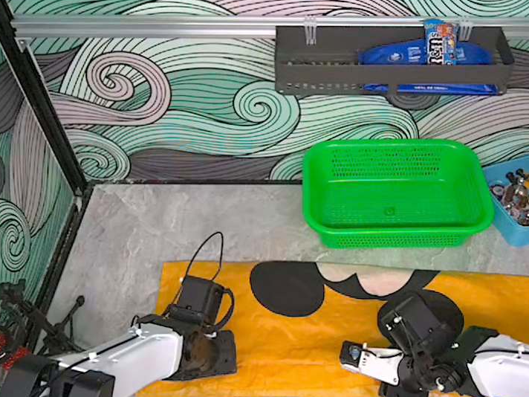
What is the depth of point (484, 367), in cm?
61.4
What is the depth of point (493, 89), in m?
0.911
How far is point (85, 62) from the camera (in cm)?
104.6
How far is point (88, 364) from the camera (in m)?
0.515
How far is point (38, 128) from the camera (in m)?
1.113
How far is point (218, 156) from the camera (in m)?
1.233
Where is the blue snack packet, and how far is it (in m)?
(441, 44), 0.915 m
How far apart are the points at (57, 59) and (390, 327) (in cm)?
81.1
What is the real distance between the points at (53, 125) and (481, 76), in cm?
85.2
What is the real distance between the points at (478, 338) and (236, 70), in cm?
70.0
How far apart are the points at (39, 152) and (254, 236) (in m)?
0.477
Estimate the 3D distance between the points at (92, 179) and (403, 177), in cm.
72.3
